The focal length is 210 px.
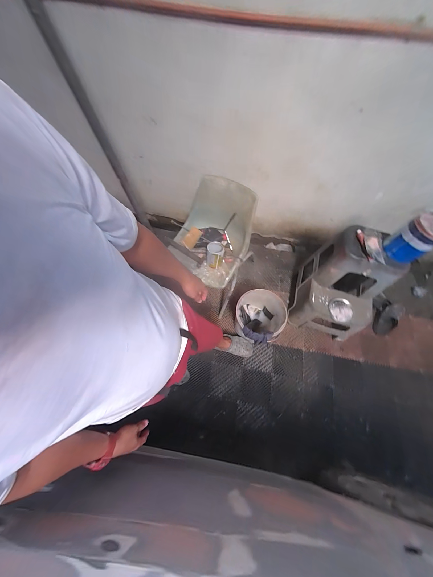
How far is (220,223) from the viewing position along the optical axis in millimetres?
1377

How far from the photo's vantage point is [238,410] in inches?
51.14

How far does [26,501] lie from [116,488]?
0.19 m

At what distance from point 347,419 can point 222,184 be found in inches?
63.16

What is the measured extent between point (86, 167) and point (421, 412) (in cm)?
202.0

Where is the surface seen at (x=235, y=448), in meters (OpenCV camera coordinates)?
(0.105, 0.898, 1.183)

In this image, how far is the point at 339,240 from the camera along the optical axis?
119.3 cm

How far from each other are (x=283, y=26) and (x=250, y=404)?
176.5 cm

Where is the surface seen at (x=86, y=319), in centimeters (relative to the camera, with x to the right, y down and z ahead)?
(-14.4, 3.4, 23.2)

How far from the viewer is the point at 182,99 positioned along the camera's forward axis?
1.10m

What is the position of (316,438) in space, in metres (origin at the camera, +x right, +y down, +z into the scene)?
(0.586, 0.880, 1.236)

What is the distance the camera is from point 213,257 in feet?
4.08

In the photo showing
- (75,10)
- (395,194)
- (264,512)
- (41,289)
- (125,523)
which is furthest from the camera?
(395,194)

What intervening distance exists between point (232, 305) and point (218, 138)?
1.08m

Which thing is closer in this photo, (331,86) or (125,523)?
(125,523)

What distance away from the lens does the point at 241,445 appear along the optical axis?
1.20 metres

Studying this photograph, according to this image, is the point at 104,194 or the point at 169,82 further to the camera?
the point at 169,82

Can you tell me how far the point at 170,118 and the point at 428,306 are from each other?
221.7 cm

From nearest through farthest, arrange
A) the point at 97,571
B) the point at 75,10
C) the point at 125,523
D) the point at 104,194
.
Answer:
the point at 104,194 < the point at 97,571 < the point at 125,523 < the point at 75,10

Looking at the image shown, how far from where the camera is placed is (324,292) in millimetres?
1319

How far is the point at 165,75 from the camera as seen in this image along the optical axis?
100.4cm

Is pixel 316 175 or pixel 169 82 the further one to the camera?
pixel 316 175

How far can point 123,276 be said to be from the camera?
27.6 cm
